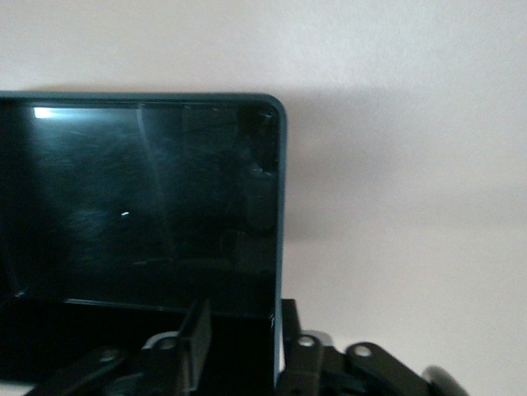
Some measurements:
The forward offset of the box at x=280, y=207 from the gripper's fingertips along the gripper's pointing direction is 5.3 cm.
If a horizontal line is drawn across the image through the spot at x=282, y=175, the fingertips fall below it.
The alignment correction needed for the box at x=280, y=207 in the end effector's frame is 2.1 cm right and 4.8 cm up.
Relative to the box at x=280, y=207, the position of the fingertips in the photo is lower.
